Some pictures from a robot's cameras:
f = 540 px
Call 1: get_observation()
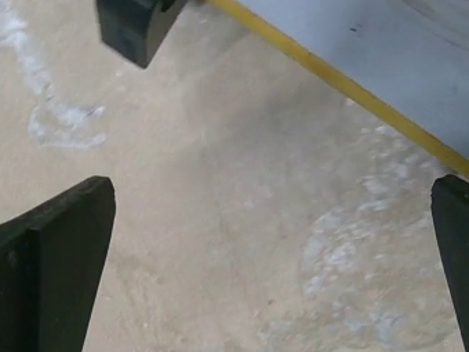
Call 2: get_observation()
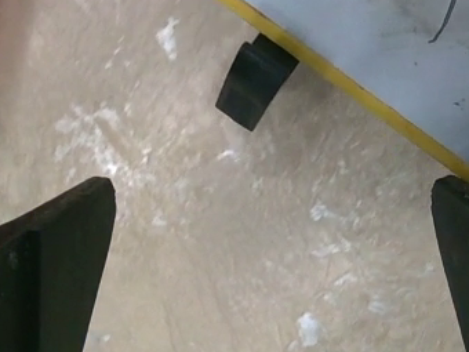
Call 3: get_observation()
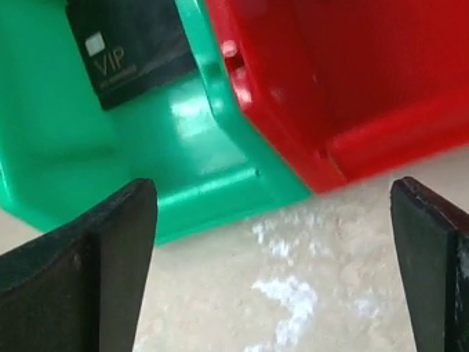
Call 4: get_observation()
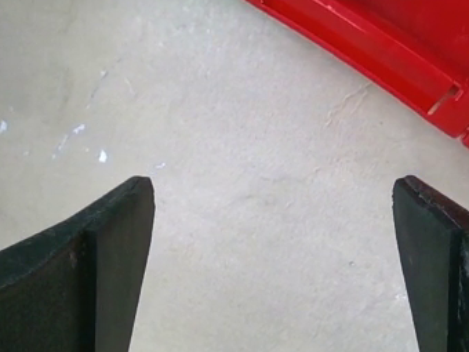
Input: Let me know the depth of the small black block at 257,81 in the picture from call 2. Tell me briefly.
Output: Somewhere near 0.157 m.
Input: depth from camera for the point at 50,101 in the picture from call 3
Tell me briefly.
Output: 0.269 m, roughly.
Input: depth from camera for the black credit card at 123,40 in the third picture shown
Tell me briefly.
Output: Roughly 0.286 m from the viewpoint.
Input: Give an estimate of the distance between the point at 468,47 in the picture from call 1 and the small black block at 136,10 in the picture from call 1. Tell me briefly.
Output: Around 0.083 m.
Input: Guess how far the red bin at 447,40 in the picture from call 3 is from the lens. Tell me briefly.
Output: 0.223 m or so.
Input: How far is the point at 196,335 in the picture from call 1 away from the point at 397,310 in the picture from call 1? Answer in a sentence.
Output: I'd say 0.089 m.
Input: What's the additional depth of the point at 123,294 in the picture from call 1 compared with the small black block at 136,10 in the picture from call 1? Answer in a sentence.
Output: My estimate is 0.105 m.
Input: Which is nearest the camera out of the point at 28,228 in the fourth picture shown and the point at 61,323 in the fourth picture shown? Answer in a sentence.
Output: The point at 61,323 in the fourth picture shown is closer.
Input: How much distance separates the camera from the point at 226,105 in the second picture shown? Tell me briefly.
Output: Roughly 0.168 m.
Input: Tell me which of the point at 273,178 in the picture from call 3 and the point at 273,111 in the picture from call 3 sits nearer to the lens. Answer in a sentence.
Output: I'd say the point at 273,111 in the picture from call 3.
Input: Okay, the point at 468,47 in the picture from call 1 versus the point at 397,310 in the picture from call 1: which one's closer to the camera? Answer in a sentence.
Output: The point at 468,47 in the picture from call 1 is nearer.
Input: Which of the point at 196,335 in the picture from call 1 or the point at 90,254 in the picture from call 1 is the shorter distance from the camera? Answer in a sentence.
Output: That's the point at 90,254 in the picture from call 1.
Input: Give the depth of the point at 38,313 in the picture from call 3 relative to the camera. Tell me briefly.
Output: Somewhere near 0.080 m.
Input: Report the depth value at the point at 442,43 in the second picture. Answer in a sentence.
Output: Its depth is about 0.141 m.
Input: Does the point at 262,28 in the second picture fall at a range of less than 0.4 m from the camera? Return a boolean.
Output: True
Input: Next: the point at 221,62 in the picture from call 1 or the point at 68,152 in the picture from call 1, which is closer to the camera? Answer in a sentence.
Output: That's the point at 221,62 in the picture from call 1.
